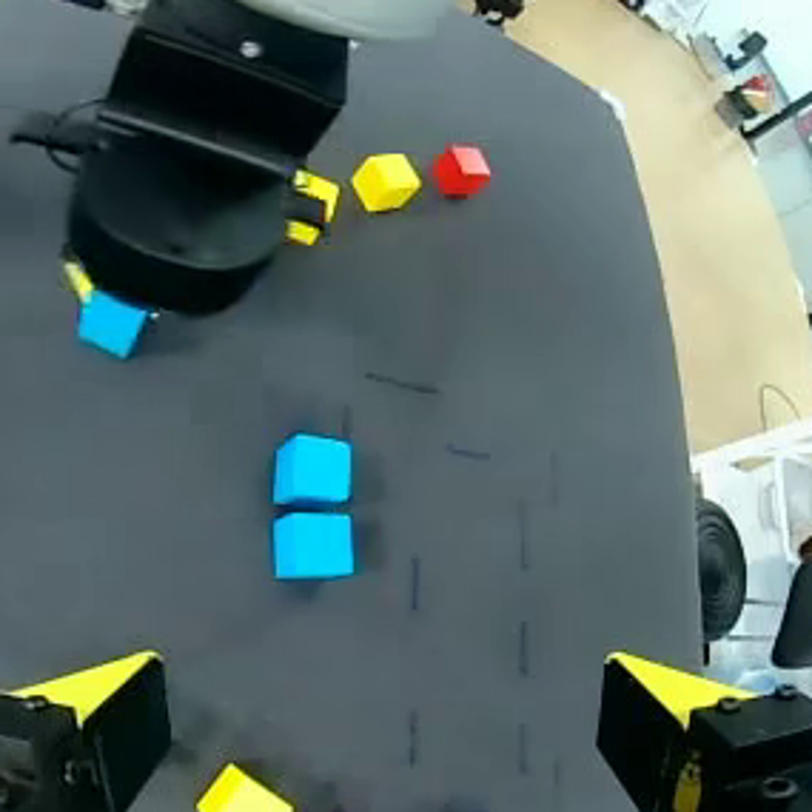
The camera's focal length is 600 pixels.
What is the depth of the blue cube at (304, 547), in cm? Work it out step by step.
True span ~ 3.8 cm
Opposite edges: (274, 547), (351, 547)
Span in the image = 351 - 274 = 77 px
Distance = focal length * true span / span in the image = 600 * 3.8 / 77 = 29.6 cm
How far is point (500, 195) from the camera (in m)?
0.480
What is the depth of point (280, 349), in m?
0.339
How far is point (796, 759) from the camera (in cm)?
6.3
